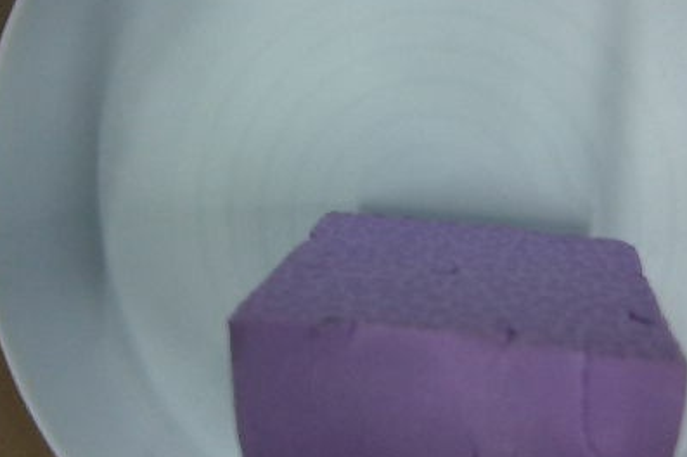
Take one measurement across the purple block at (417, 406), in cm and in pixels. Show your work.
Physical size ~ 6.3 cm
Opposite edges: (236, 406), (684, 406)
Size in the image = 684 - 236 = 448 px
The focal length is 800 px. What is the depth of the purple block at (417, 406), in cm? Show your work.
Distance = focal length * physical size / size in the image = 800 * 6.3 / 448 = 11.2 cm
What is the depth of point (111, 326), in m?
0.181
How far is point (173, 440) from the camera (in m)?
0.182
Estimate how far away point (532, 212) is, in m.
0.170
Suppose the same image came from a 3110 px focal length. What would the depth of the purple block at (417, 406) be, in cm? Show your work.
Distance = focal length * physical size / size in the image = 3110 * 6.3 / 448 = 43.7 cm
